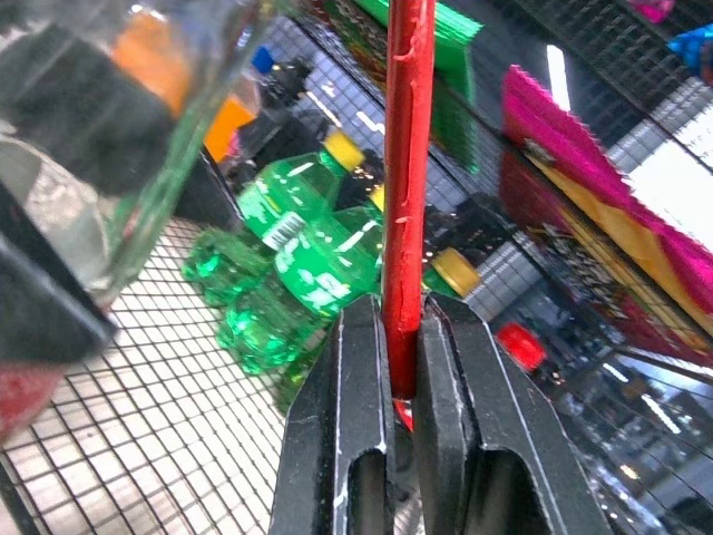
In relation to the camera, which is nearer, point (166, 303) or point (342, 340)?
point (342, 340)

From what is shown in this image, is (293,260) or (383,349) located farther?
(293,260)

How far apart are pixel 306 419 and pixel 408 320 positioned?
26mm

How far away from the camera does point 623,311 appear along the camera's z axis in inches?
9.65

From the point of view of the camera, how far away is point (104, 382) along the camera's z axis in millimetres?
199

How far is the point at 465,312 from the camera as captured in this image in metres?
0.086

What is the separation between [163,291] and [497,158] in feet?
0.743

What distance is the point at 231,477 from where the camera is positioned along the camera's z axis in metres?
0.219

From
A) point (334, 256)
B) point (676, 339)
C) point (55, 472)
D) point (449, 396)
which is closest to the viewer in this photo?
point (449, 396)

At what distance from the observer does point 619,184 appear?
145 mm

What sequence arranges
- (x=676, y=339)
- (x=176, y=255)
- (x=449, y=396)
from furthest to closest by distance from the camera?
1. (x=176, y=255)
2. (x=676, y=339)
3. (x=449, y=396)

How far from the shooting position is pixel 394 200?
0.254 ft

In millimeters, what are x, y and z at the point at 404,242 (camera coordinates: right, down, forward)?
(9, -4, 76)

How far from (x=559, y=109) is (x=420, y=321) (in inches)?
4.11

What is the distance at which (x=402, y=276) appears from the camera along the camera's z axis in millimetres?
78

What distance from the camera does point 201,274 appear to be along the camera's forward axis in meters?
0.328

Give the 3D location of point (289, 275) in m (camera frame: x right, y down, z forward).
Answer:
(-0.041, 0.005, 0.281)

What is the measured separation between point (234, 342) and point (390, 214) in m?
0.247

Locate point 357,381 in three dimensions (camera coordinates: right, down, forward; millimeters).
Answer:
(1, 17, 67)

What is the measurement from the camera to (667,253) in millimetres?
149

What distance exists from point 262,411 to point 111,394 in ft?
0.350

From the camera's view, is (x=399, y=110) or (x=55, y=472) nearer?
(x=399, y=110)

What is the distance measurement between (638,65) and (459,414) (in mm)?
387
